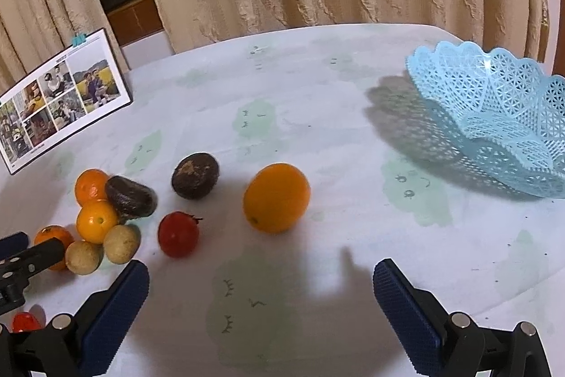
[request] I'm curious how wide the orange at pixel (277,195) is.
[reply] 0.04 metres
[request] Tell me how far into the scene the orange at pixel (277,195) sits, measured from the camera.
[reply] 0.15 metres
